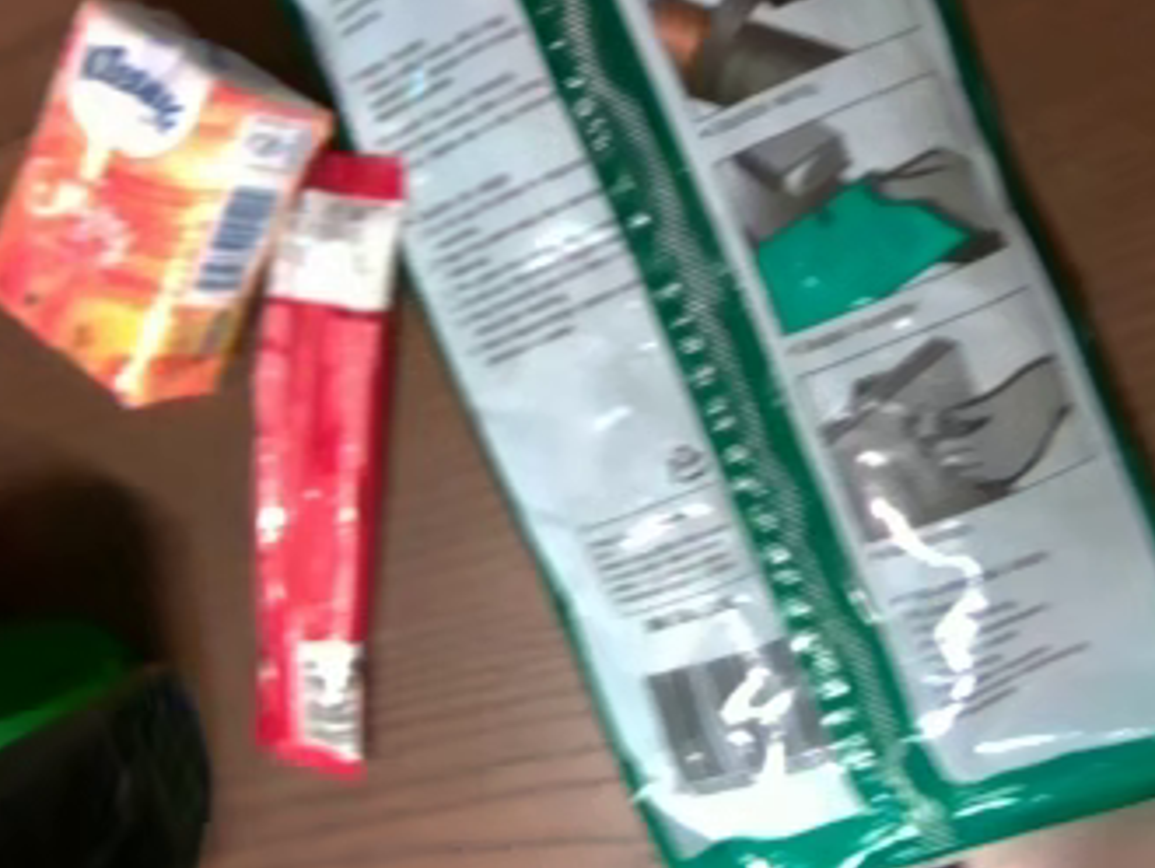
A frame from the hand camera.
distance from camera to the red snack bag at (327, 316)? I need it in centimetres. From where the picture was taken, the red snack bag at (327, 316) is about 25.4 centimetres away.
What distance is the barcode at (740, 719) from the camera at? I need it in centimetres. In this image, the depth of the barcode at (740, 719) is roughly 25.5 centimetres.
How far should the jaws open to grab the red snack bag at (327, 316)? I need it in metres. Measured across, the red snack bag at (327, 316) comes to 0.029 metres.
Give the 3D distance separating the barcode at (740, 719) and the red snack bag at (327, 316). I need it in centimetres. A string stretched from the barcode at (740, 719) to the red snack bag at (327, 316) would measure 12.9 centimetres.
